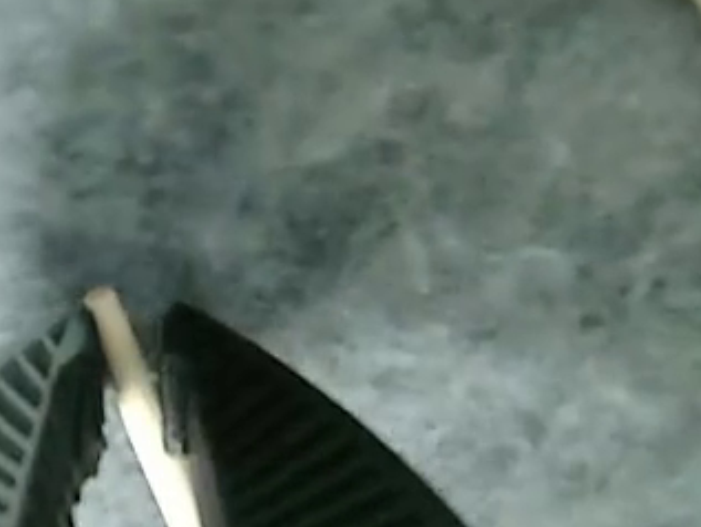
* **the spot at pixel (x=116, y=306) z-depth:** 100 mm.
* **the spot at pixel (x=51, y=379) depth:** 95 mm.
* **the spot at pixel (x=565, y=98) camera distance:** 92 mm.
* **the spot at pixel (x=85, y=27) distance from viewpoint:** 82 mm.
